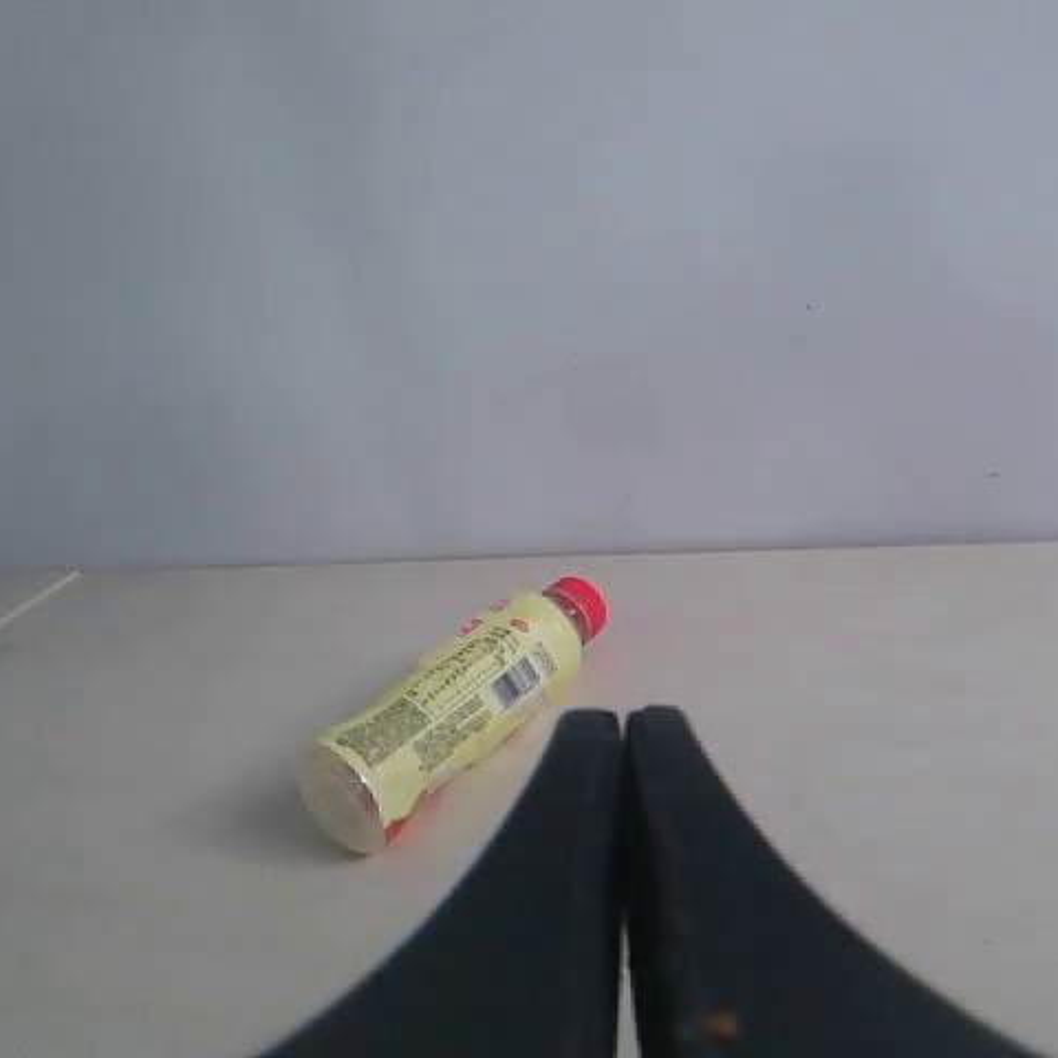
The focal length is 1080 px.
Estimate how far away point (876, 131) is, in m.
0.592
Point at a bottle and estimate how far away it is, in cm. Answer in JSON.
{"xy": [461, 710], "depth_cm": 55.9}
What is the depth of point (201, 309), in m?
0.763
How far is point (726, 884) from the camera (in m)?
0.081
